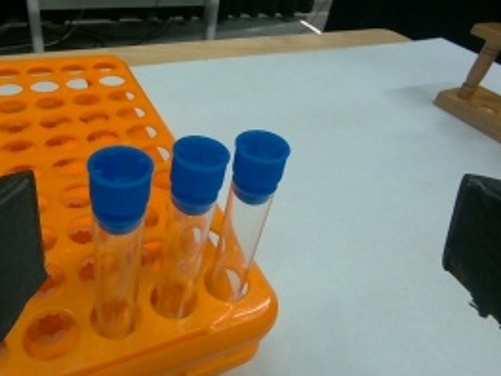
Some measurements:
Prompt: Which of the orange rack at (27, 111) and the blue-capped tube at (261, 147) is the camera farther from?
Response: The orange rack is more distant.

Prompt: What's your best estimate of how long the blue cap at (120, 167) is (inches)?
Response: It comes to about 0.9 in.

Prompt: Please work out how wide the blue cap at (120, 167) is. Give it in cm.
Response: About 1.4 cm across.

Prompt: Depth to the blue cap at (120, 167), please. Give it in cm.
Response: I'd estimate 10.5 cm.

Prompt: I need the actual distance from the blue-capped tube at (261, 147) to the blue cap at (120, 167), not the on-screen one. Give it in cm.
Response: Around 4.5 cm.

